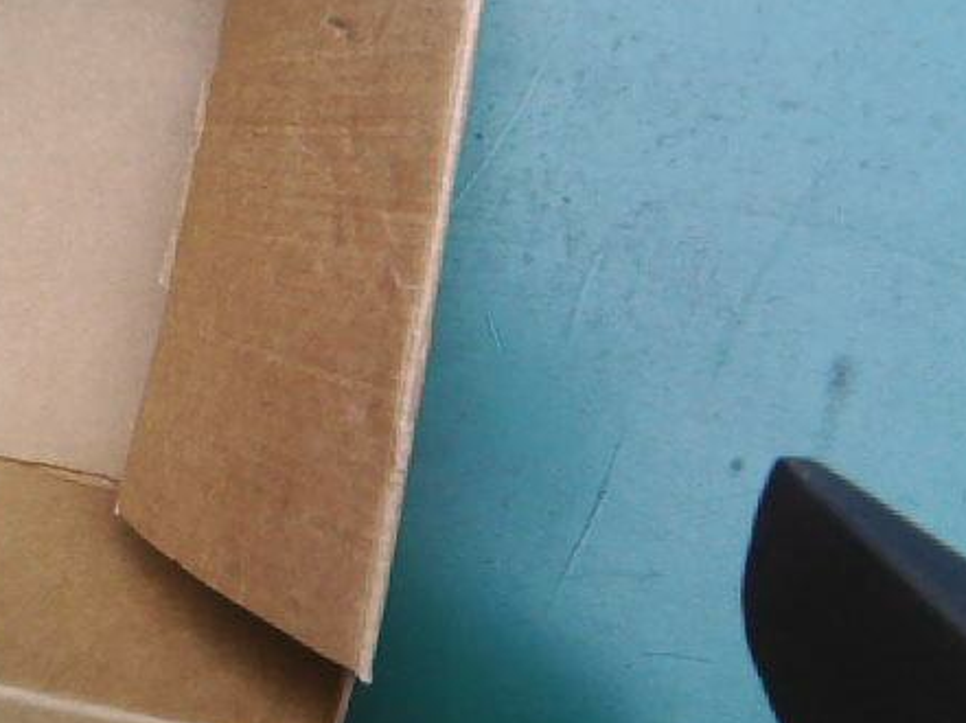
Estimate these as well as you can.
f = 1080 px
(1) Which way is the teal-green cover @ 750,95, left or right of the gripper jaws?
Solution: right
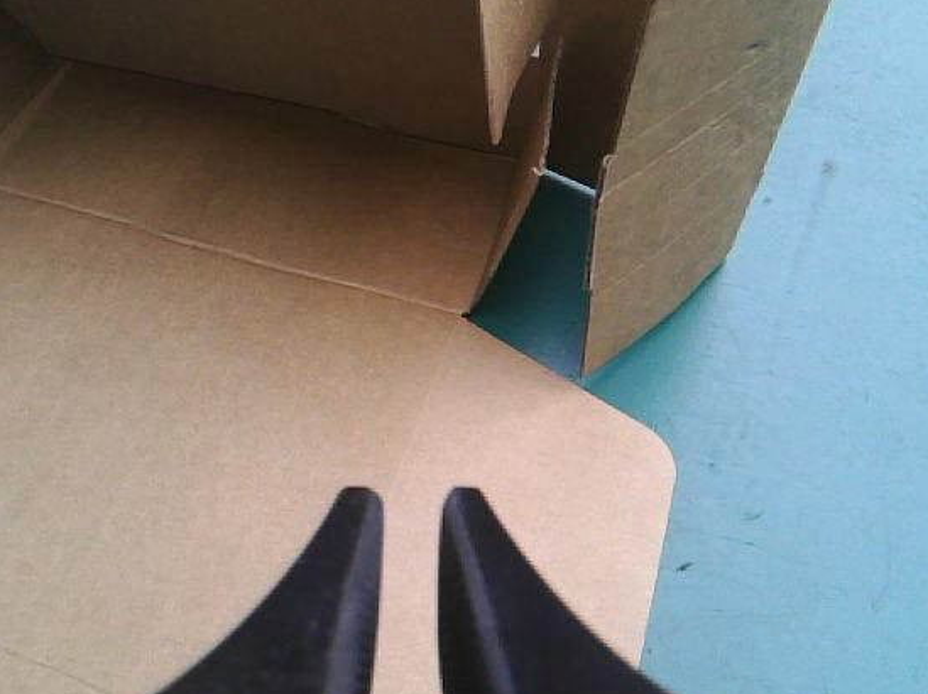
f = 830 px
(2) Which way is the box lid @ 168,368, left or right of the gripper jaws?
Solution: left
